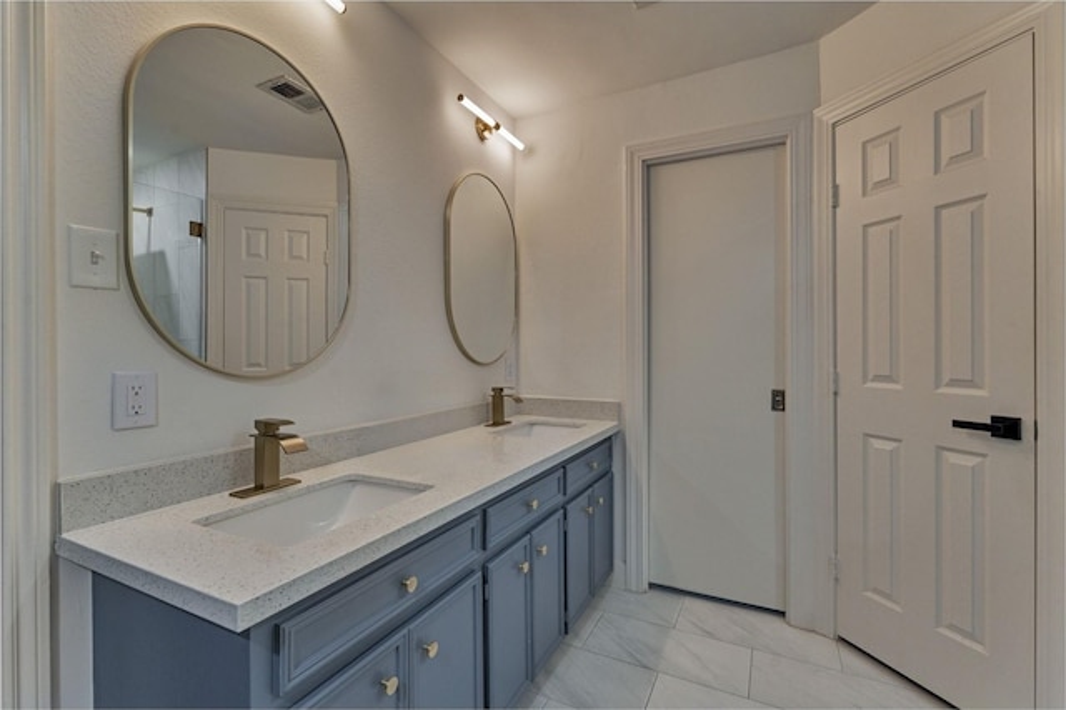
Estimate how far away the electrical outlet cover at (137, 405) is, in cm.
110.1
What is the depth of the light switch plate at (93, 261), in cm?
103.8
